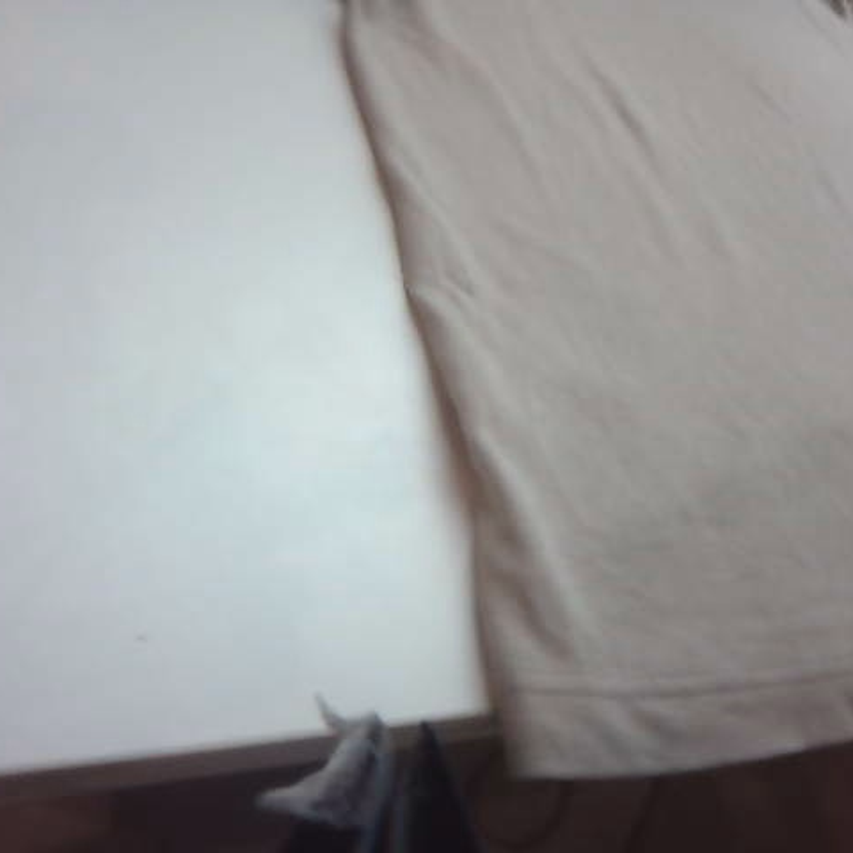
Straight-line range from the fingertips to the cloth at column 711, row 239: 32.3 centimetres.
